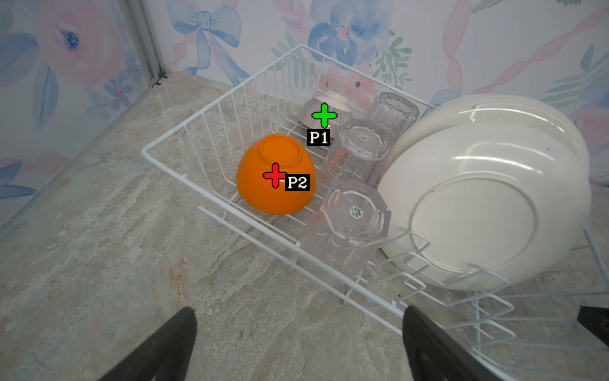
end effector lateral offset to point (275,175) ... left: 3 centimetres
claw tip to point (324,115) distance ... 32 centimetres
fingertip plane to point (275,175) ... 19 centimetres
